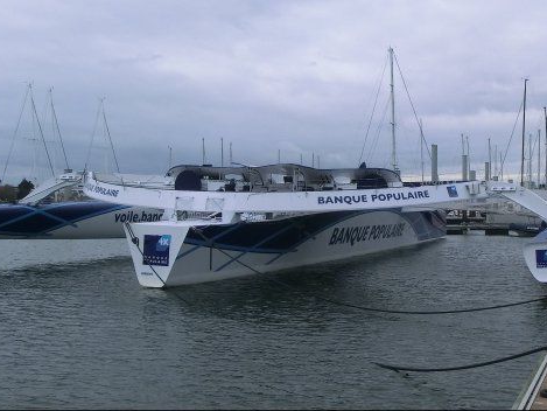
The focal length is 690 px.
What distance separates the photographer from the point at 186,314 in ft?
43.9

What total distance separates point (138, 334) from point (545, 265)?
296 inches

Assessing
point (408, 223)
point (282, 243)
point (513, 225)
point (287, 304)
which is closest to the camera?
point (287, 304)

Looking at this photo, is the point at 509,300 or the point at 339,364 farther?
the point at 509,300

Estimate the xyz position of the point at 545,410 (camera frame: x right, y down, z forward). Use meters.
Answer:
(2.24, 1.69, 5.60)

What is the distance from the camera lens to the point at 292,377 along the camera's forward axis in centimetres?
857

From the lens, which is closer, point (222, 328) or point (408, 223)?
point (222, 328)

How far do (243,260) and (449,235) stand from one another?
30562 mm

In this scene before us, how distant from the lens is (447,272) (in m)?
21.3

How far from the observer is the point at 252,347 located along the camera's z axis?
1045 centimetres

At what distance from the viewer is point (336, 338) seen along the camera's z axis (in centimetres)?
1110

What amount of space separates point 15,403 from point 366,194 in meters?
11.2

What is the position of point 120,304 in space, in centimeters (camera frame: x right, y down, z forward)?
(-326, 211, 1475)

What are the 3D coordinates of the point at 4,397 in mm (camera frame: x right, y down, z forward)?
(-3043, 2168, 7829)

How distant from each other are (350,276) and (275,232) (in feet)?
8.54

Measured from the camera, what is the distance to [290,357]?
9.69 meters

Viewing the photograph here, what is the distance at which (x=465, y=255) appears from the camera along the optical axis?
1139 inches

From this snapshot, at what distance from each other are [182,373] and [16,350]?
301cm

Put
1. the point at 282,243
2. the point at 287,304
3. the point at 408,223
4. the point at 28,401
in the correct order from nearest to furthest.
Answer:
the point at 28,401 → the point at 287,304 → the point at 282,243 → the point at 408,223

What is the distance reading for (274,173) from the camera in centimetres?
2105

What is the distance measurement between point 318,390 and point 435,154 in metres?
39.2

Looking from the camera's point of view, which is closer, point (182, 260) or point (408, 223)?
point (182, 260)

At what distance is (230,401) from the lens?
7596 mm
